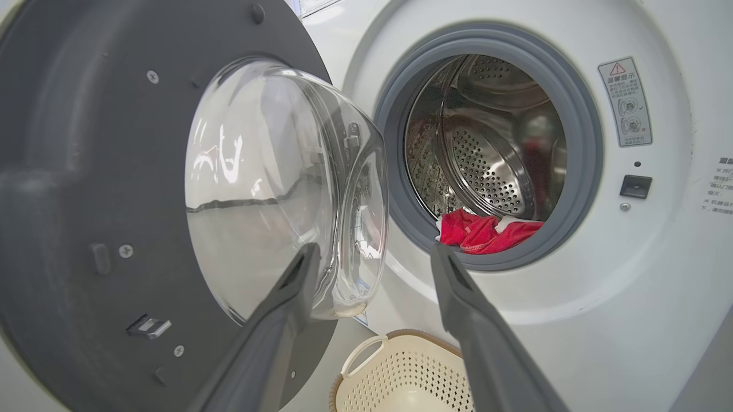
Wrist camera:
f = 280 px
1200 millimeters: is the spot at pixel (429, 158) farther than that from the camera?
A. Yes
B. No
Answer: B
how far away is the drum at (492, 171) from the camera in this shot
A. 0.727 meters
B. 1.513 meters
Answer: A
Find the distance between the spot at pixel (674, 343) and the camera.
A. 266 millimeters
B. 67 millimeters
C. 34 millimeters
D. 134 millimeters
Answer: A
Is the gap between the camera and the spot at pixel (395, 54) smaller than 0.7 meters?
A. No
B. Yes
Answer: B
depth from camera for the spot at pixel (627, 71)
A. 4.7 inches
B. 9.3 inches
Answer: B
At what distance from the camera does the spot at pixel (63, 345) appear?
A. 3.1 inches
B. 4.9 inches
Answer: B
